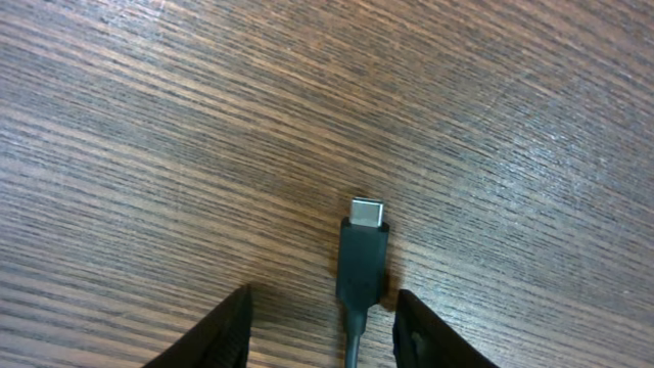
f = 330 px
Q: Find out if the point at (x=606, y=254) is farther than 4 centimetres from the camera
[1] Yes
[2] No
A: 1
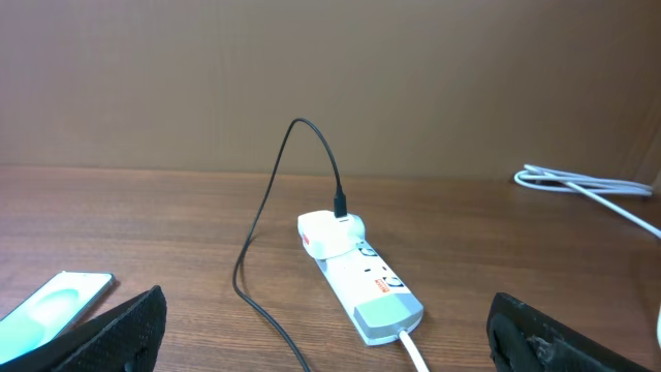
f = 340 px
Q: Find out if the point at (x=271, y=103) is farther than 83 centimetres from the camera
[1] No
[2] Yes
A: 1
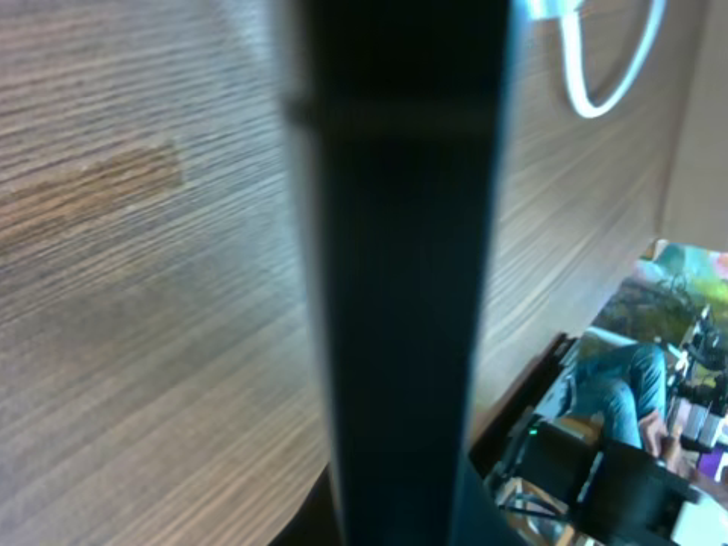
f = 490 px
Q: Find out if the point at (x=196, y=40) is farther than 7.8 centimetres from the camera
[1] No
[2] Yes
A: 2
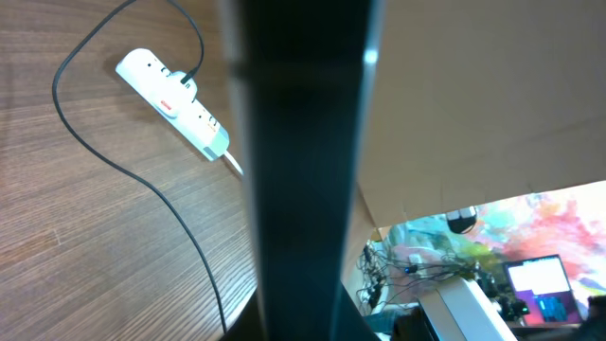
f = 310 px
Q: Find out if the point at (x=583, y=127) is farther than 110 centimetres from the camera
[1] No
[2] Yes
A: 1
